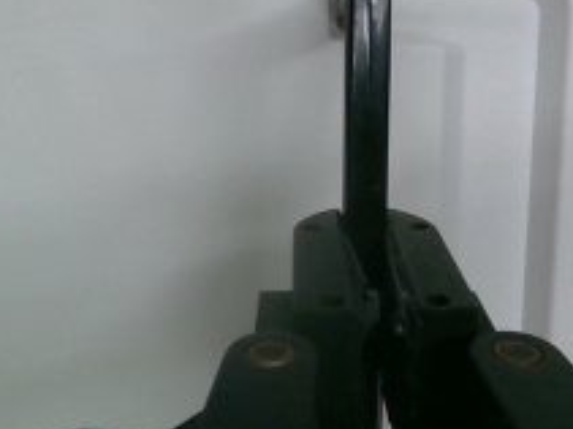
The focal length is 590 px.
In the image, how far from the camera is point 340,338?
0.078m

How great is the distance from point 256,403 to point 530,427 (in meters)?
0.029

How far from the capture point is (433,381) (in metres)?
0.079

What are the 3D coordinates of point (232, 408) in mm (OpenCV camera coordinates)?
(-6, 21, 63)

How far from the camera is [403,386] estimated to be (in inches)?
3.26

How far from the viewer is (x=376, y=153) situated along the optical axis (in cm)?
9.7

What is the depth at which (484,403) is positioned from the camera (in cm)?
6.8

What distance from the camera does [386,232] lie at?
108 mm

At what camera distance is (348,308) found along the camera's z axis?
79 mm

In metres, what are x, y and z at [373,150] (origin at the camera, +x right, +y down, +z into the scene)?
(0.014, -0.010, 0.097)

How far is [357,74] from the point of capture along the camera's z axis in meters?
0.094

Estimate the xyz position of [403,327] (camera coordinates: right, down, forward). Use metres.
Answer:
(0.017, 0.016, 0.083)

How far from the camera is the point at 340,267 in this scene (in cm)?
9.0
